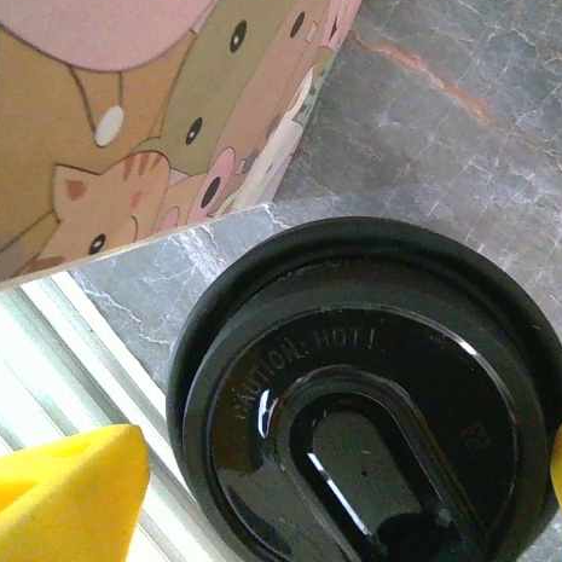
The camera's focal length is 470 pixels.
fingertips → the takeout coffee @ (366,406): 11 mm.
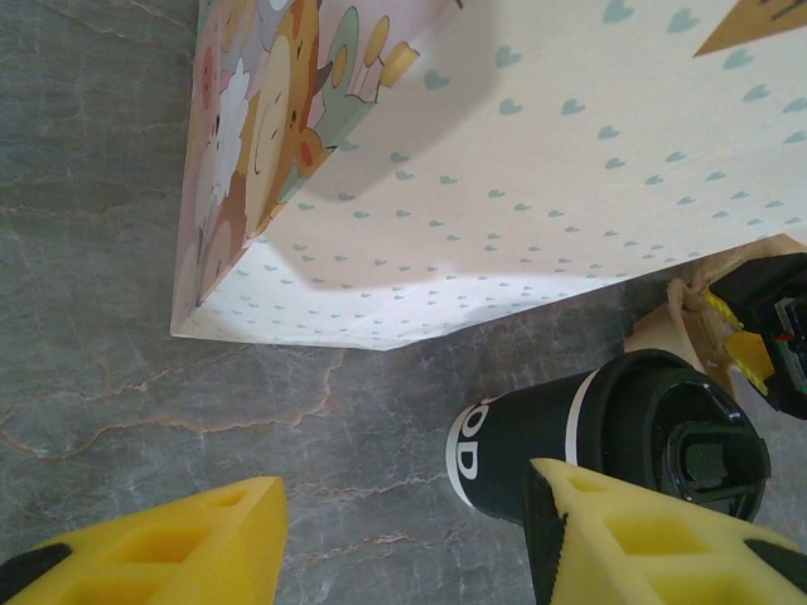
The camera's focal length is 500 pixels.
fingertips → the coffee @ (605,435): 115 mm.
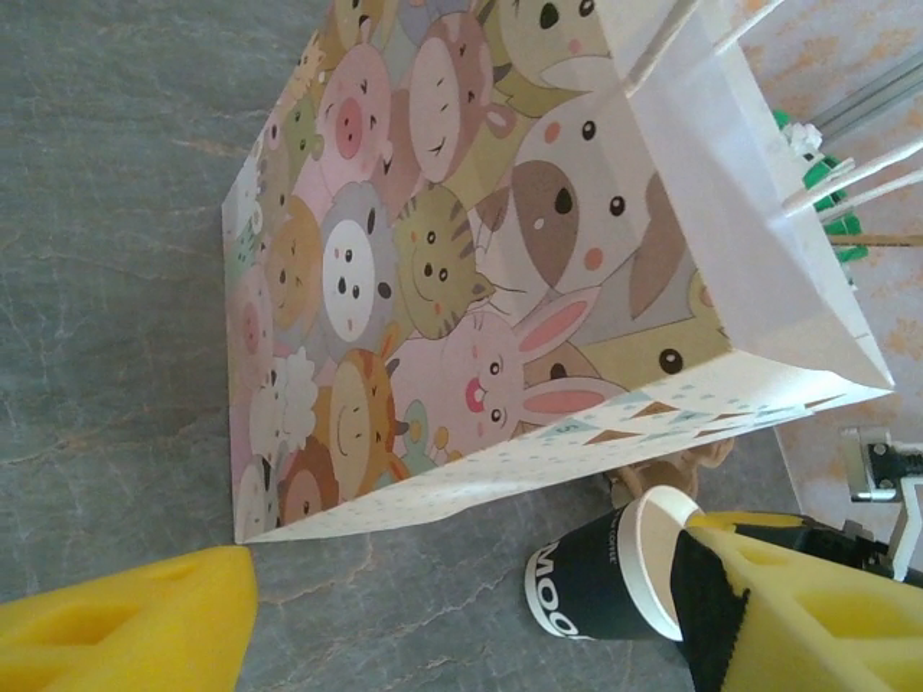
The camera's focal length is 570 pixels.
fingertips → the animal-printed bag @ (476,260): 95 mm.
